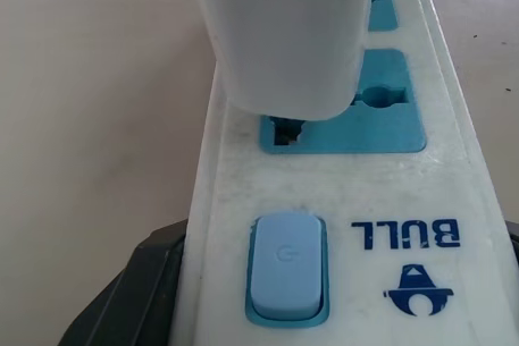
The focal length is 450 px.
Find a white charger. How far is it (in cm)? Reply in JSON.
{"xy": [281, 17], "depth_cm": 6.3}
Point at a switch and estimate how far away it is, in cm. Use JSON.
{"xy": [287, 269], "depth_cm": 7.1}
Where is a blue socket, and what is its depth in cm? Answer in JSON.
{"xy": [382, 112], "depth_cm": 9.4}
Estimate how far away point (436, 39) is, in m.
0.110
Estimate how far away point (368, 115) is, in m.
0.094
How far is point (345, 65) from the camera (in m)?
0.075
